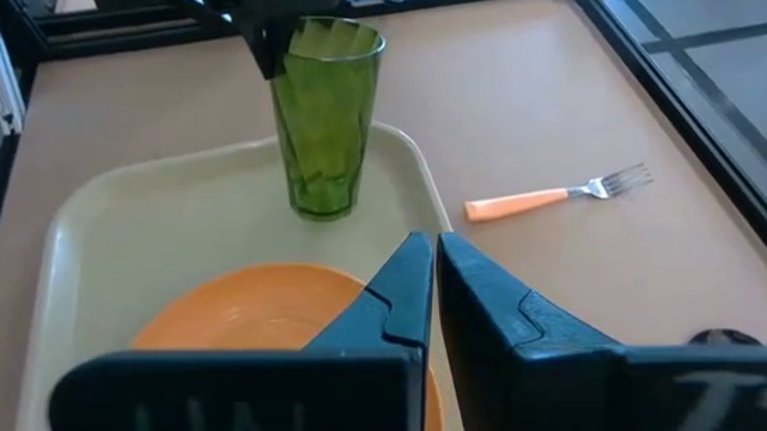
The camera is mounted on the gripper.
Q1. Planning a pinch grasp on the green cup located at (324,89): how wide is it?
[A] 12.6 cm
[B] 4.6 cm
[C] 7.6 cm
A1. C

Q2. Which is closer: the green cup located at (324,89), the fork located at (603,188)?
[A] the green cup
[B] the fork
A2. A

Q3. Taking depth into account, what's the distance between the green cup located at (324,89) and the fork located at (603,188)?
[A] 33.7 cm
[B] 52.3 cm
A3. A

